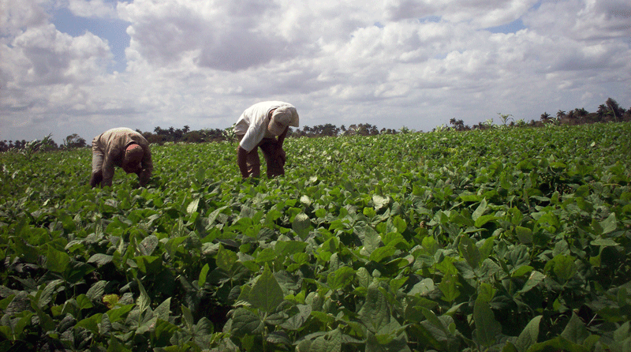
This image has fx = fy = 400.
Euclidean the dark trousers at (270, 158)–the light-colored long-sleeve shirt at (258, 123) - 0.6 m.
Euclidean the bent-over person at (264, 136)–pixel (228, 275) - 3.1 m.
Euclidean pixel (169, 277)–pixel (72, 273) - 0.5 m.
greater camera distance (the light-colored long-sleeve shirt at (258, 123), pixel (213, 286)) - The light-colored long-sleeve shirt at (258, 123).
the bent-over person at (264, 136) distance from lens - 4.7 m.
farther from camera (the dark trousers at (270, 158) vs pixel (72, 273)) - The dark trousers at (270, 158).
pixel (228, 275) camera distance - 1.7 m.
lens-to-pixel (169, 277) distance - 1.8 m.
